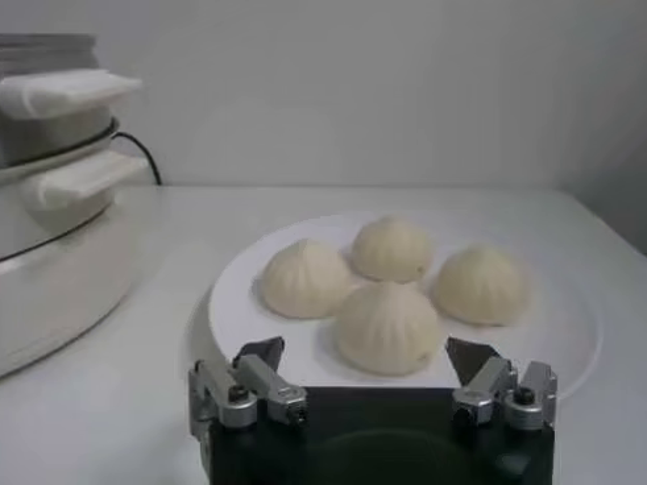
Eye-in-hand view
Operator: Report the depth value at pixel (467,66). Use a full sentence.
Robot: Pixel (467,66) sits 0.57 m from the camera.
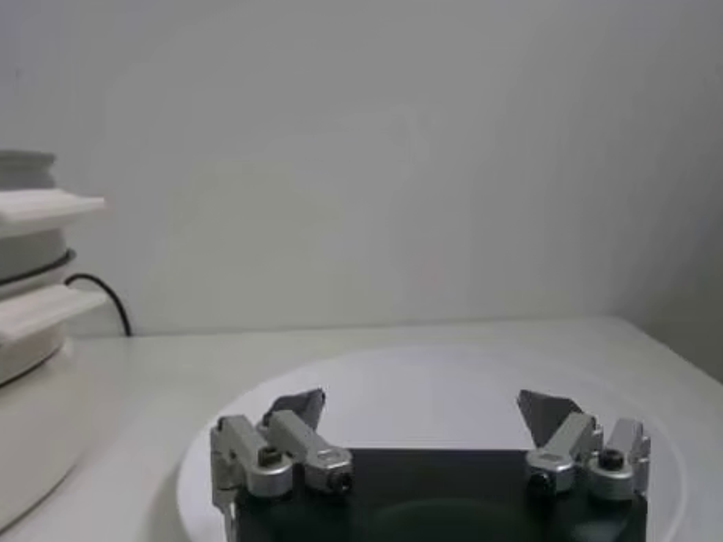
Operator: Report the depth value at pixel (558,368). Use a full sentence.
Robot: Pixel (558,368) sits 0.44 m from the camera.
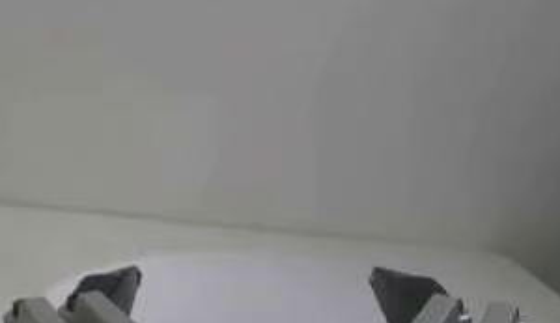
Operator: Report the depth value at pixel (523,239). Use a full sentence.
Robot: Pixel (523,239) sits 0.69 m from the camera.
